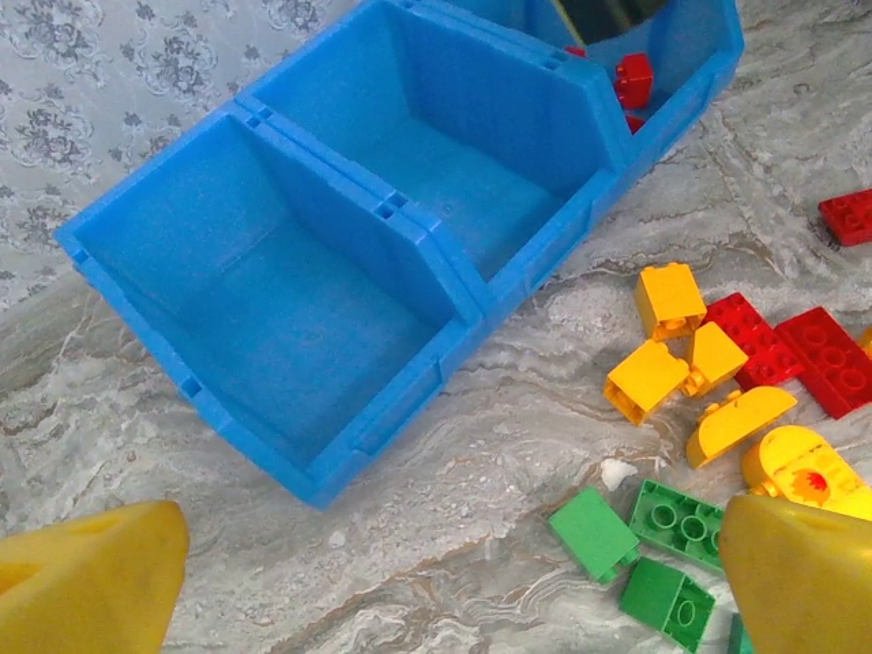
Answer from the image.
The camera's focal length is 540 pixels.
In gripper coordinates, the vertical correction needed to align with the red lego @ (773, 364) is 0.09 m down.
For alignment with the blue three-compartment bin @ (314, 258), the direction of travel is left.
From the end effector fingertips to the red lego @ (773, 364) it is 0.31 m.
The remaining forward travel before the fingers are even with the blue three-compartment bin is 0.35 m.
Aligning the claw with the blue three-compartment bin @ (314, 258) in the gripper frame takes 0.11 m to the left and 0.07 m down.
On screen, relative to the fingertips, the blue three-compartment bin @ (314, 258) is higher.
